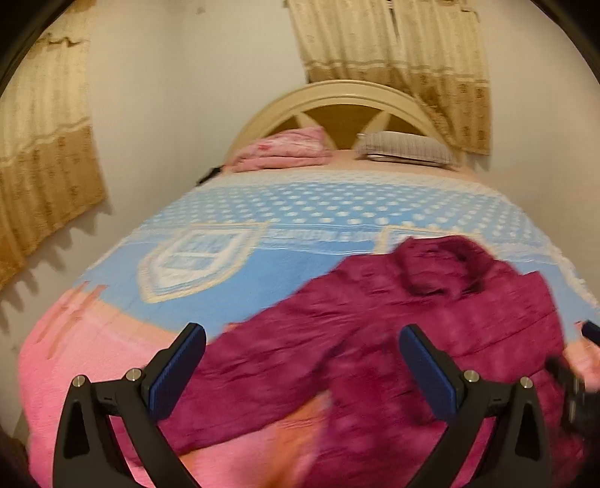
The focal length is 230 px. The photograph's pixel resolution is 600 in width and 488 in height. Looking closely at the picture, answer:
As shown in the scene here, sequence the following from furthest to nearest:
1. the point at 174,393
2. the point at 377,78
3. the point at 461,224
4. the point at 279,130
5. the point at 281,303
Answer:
the point at 279,130
the point at 377,78
the point at 461,224
the point at 281,303
the point at 174,393

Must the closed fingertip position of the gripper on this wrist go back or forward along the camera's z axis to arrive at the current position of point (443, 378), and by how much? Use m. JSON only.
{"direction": "back", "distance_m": 0.067}

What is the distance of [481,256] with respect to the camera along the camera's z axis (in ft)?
1.009

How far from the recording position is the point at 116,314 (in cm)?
36.5

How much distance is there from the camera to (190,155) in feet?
6.028

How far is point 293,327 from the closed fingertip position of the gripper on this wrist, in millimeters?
165

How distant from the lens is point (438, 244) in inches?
16.41

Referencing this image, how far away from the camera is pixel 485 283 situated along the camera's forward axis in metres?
0.323

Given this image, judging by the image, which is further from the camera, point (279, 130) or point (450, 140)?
point (279, 130)

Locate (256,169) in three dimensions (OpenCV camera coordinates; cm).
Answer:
(-25.8, -50.1, 120.8)

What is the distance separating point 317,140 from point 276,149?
0.309 meters

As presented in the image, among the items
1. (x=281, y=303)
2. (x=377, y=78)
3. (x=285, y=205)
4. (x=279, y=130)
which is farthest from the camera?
(x=279, y=130)

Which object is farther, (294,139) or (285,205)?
(294,139)

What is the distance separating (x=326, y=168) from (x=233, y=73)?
124.9cm

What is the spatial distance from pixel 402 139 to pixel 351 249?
1063mm

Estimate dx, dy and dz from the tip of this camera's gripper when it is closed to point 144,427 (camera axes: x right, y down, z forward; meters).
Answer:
(-0.044, 0.012, -0.090)

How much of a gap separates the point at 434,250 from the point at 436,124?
4.504 feet

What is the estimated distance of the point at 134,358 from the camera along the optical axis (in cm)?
28.1

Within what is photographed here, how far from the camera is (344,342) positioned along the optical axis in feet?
0.819

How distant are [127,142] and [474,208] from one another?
2.109m

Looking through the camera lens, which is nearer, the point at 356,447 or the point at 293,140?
the point at 356,447

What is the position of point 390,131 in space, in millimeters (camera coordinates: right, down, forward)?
(602, -879, 1334)

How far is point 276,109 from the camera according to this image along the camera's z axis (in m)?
1.435

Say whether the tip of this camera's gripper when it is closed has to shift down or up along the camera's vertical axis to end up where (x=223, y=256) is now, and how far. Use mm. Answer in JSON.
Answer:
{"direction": "up", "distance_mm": 42}

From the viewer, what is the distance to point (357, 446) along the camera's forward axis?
0.152 m

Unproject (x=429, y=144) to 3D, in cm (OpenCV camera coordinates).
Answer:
(74.8, -67.7, 109.9)

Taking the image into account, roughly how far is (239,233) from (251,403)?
44.2cm
